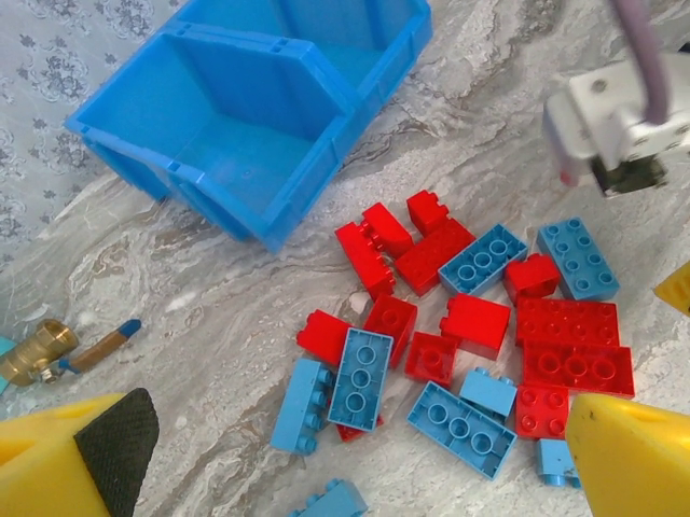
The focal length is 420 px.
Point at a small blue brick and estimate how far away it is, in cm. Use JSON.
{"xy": [588, 279], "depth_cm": 29.9}
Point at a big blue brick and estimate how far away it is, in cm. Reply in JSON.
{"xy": [360, 381], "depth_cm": 29.2}
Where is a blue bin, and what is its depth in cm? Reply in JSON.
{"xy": [238, 110], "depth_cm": 49.6}
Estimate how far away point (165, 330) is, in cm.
39.8
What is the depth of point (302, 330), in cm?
32.7
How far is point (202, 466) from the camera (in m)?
0.327
